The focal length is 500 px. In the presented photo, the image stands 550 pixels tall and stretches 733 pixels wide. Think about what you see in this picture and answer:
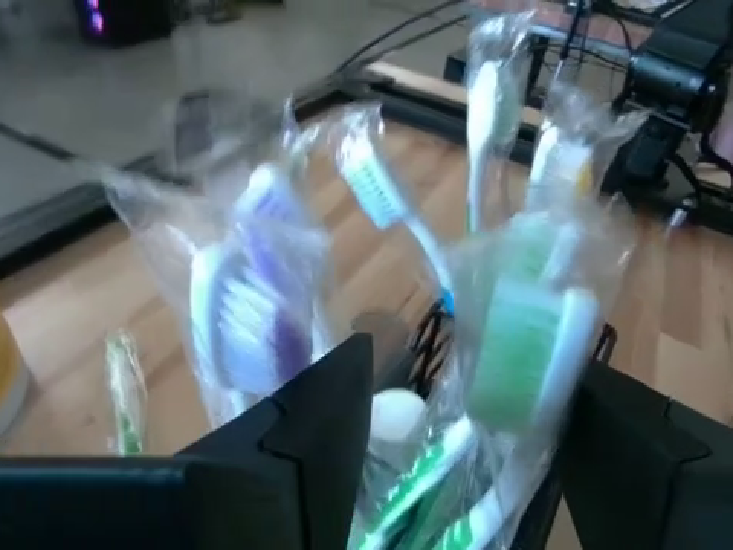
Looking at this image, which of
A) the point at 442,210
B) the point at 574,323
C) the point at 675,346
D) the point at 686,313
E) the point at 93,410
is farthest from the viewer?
the point at 442,210

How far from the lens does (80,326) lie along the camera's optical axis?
1.035 ft

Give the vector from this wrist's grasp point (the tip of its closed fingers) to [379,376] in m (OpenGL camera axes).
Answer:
(-0.014, -0.019, -0.081)

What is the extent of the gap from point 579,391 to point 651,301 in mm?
367

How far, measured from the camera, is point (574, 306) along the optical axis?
72mm

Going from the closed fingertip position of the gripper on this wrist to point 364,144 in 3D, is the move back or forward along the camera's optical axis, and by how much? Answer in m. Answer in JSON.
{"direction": "forward", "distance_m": 0.064}

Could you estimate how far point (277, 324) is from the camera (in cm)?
9.6

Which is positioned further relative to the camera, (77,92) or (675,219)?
(77,92)

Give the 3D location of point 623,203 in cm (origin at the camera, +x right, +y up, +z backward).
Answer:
(26.9, 7.4, -49.5)

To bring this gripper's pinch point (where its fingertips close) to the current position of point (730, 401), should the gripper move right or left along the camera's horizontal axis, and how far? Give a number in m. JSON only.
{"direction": "right", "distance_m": 0.227}

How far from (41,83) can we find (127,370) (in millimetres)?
3170

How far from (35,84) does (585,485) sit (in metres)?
3.425

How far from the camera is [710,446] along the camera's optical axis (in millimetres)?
57

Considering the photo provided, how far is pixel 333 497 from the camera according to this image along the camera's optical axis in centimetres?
7.5

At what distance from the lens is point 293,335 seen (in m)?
0.098

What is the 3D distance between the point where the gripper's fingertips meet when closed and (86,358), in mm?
263

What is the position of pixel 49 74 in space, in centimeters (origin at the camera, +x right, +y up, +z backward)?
(-176.8, 112.6, -291.3)

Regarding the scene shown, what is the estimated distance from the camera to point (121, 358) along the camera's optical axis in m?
0.296

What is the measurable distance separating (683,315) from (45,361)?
1.461 feet

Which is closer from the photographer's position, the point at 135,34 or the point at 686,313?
the point at 686,313

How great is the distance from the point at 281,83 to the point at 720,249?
3.031m

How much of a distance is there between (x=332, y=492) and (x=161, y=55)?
375.1 cm

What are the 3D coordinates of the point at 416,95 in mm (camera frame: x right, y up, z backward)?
(66, 233, -641)

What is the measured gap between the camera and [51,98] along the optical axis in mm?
2679

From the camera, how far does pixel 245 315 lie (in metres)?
0.095

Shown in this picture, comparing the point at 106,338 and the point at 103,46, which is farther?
the point at 103,46

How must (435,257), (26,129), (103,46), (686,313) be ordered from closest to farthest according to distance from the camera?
(435,257) → (686,313) → (26,129) → (103,46)
